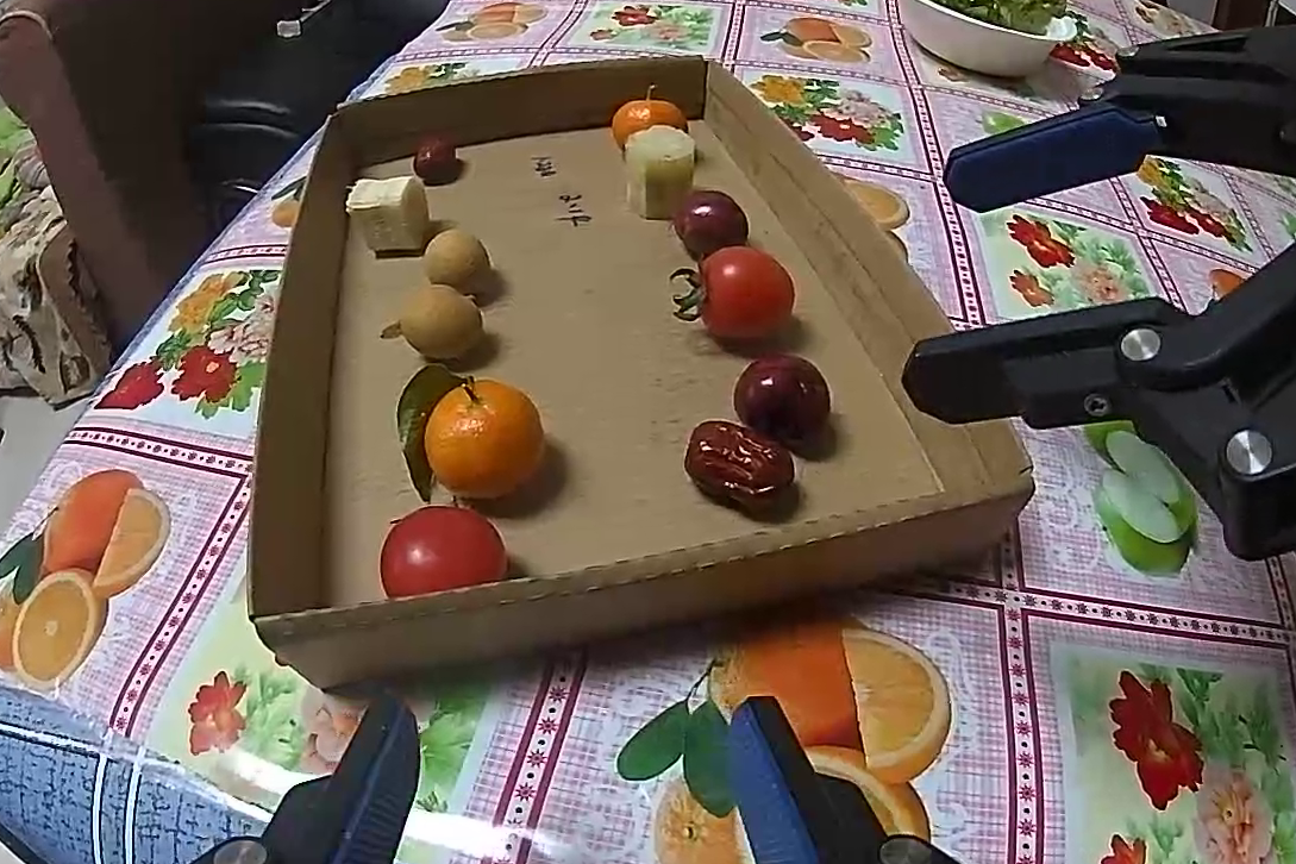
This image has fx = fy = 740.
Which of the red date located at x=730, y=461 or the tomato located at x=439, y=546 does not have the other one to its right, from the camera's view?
the red date
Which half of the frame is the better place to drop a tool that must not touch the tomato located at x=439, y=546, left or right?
right
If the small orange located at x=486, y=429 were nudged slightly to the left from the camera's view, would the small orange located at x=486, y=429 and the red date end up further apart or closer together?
further apart
